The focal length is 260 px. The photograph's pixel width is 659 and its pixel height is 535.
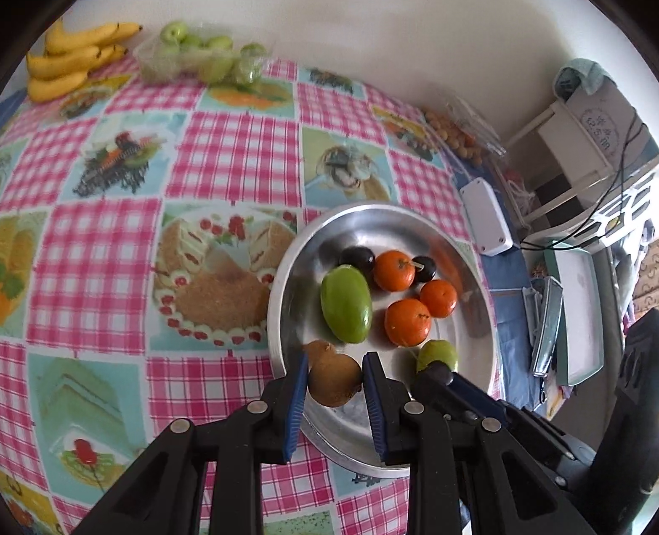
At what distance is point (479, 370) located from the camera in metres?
0.215

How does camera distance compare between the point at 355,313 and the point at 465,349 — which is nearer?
the point at 355,313

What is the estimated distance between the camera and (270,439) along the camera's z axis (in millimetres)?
62

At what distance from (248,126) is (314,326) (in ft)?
0.694

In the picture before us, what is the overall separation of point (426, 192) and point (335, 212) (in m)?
0.182

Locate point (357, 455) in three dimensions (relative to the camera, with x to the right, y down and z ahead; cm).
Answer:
(1.9, 12.3, 13.6)

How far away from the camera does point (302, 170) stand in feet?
0.784

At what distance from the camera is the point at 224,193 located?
19.7 centimetres

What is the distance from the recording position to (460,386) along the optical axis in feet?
0.449

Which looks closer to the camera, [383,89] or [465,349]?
[465,349]

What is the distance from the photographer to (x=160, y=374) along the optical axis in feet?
0.427

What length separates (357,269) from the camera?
20.3 cm

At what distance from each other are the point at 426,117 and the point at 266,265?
438mm

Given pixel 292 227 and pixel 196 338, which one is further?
pixel 292 227

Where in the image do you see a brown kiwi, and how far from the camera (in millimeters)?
(332,379), 105 millimeters

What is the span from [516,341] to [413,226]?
9.76 inches

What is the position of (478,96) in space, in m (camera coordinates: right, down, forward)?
(0.309, -0.373, 0.389)

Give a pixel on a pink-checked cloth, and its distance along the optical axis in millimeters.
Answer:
[227,154], 211 millimeters

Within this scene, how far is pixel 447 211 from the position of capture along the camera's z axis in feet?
1.050
